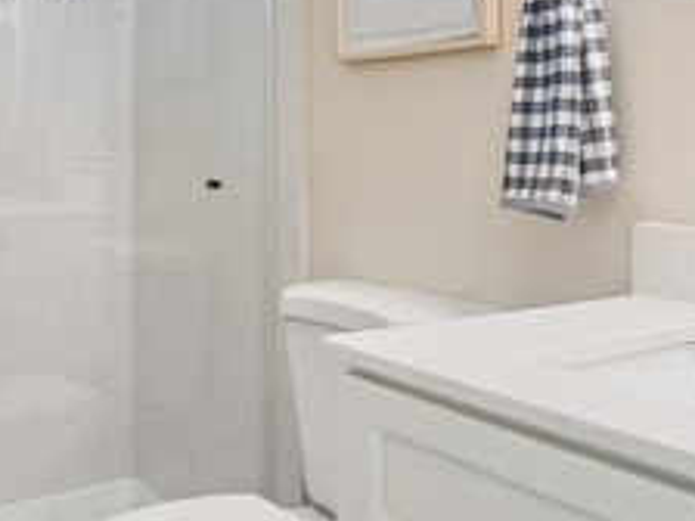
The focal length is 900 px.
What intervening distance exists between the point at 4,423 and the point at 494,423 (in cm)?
196

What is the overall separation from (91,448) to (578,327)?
185cm

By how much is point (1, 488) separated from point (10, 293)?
1.74 feet

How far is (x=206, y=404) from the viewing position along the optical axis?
241 cm

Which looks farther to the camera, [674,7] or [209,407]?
[209,407]

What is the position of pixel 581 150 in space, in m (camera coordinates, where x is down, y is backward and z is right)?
(-0.17, -1.38, 0.34)

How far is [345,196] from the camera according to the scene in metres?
1.97

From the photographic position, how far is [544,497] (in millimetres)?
779

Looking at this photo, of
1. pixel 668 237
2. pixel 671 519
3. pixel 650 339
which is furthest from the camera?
pixel 668 237

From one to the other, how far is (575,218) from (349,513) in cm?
70

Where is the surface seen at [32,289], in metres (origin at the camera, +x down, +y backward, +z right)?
(0.08, -2.45, -0.88)

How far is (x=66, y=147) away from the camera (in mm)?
2463

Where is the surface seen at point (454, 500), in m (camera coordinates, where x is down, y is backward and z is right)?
(0.22, -0.86, 0.09)

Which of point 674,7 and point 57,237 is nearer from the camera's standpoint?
point 674,7

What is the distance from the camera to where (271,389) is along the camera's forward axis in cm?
225

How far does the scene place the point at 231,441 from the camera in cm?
234

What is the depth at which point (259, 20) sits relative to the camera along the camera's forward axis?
2158 millimetres

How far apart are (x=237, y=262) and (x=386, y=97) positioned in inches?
26.5

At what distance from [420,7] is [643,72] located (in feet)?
1.66

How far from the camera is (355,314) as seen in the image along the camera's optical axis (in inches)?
63.6

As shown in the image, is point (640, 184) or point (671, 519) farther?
point (640, 184)

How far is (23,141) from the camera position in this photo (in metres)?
2.38

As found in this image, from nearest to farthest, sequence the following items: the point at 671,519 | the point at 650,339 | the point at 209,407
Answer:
the point at 671,519
the point at 650,339
the point at 209,407
